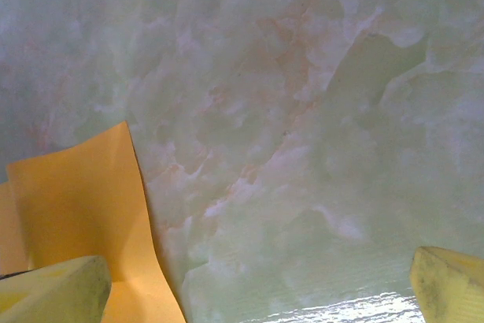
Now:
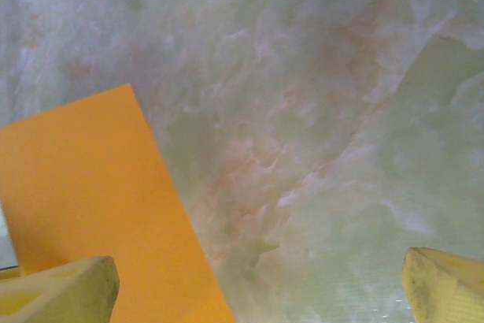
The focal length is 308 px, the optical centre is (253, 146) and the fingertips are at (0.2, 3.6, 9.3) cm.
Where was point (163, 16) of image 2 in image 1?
out of view
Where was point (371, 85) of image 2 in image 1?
[301, 82]
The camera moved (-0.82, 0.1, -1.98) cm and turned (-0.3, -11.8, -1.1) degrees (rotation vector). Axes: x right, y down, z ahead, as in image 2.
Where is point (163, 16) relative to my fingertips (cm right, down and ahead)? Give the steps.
Same point in image 1: out of view, so can't triangulate
Estimated depth ≈ 26.1 cm
Right of the camera = (x − centre x) × depth / focal length = (163 − 253) × 26.1 / 308 = -7.6 cm
Down from the camera = (y − centre y) × depth / focal length = (16 − 146) × 26.1 / 308 = -11.0 cm
From the fingertips = (right, down, depth) − fingertips = (-7.6, -11.0, 26.1) − (0.2, 3.6, 9.3) = (-7.8, -14.6, 16.8) cm
Between the fingers? no
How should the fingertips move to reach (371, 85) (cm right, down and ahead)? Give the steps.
Same point in image 1: (301, 82)
Lens distortion: small
Corrected for the turn = (301, 82) rotated by (0.3, 11.8, 1.1) degrees = (371, 78)
Parallax in y = 78 − 85 = -7 px, too small to triangulate
Estimated depth ≈ 16.9 cm
Right of the camera = (x − centre x) × depth / focal length = (371 − 253) × 16.9 / 308 = 6.5 cm
Down from the camera = (y − centre y) × depth / focal length = (85 − 146) × 16.9 / 308 = -3.3 cm
From the fingertips = (right, down, depth) − fingertips = (6.5, -3.3, 16.9) − (0.2, 3.6, 9.3) = (6.3, -6.9, 7.6) cm
Between the fingers? no
